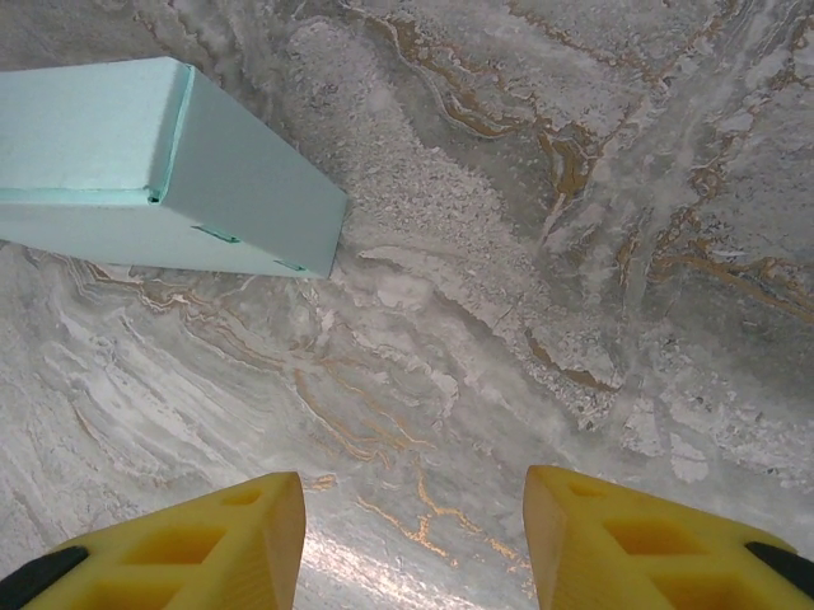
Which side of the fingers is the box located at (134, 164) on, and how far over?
Left 2.9 inches.
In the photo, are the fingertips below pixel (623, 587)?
No.
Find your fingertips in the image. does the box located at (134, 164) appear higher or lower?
Higher.
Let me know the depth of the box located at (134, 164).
~5.2 inches.
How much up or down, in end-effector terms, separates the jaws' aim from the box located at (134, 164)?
Up 2.0 inches.
